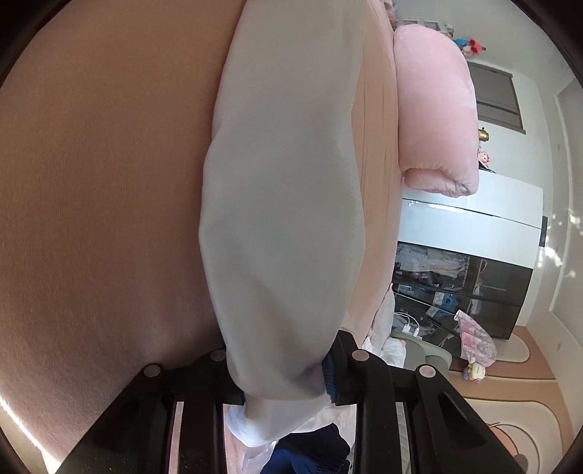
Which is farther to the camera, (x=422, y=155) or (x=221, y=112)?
(x=422, y=155)

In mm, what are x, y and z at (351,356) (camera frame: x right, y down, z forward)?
(22, 37, 74)

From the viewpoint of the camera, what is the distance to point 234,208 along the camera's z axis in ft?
0.229

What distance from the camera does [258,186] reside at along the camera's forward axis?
0.071 meters

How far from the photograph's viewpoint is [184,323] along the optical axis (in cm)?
8.1

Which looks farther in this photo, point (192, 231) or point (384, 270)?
point (384, 270)

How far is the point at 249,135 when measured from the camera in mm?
68

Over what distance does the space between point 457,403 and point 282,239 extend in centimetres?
8.0

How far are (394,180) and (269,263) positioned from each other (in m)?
0.727

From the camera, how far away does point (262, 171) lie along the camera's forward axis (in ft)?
0.232

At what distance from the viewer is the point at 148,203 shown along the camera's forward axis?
56 mm

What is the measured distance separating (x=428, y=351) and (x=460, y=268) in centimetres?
92.1

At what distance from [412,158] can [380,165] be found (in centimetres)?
47.3

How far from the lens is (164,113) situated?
50 millimetres

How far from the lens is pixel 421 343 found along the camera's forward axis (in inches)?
50.22

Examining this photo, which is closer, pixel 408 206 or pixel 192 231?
pixel 192 231

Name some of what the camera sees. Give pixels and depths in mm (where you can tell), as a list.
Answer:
- dark blue cloth (306, 452)
- sheet (109, 182): 43 mm
- pink pillow (437, 109): 572 mm

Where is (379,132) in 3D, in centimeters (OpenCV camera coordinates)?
(15.8, -22.0, 34.6)
